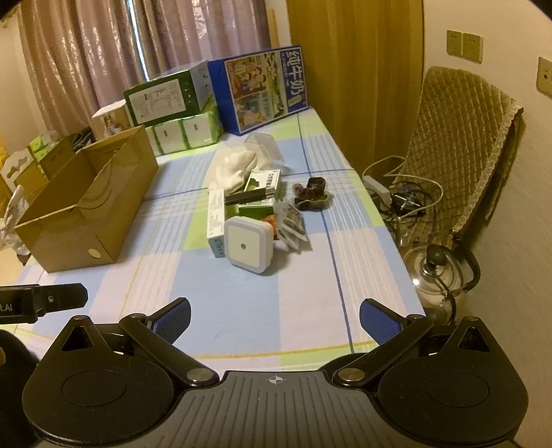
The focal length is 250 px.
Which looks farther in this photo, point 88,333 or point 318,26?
point 318,26

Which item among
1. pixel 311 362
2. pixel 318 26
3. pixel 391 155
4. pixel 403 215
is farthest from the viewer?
pixel 391 155

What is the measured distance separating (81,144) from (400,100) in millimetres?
1837

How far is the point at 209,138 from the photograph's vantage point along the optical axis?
65.8cm

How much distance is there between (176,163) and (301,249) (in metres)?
0.447

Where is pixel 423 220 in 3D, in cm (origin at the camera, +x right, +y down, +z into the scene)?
(53.6, -6.5, 81.9)

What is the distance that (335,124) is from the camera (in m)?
0.881

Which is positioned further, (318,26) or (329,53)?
(329,53)

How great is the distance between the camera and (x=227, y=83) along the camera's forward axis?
0.574 meters

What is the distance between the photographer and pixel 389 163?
100.3 cm

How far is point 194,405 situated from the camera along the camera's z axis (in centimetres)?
4.6

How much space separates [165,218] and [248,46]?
142.2 cm

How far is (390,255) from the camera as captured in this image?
1.086 feet

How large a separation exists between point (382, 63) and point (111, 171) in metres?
0.912

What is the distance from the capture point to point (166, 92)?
1.824 feet

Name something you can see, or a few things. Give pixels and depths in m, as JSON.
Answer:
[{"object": "white square night light", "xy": [247, 246], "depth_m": 0.327}]

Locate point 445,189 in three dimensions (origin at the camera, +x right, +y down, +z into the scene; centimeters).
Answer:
(55.1, -15.8, 69.2)

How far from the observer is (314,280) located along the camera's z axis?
322mm
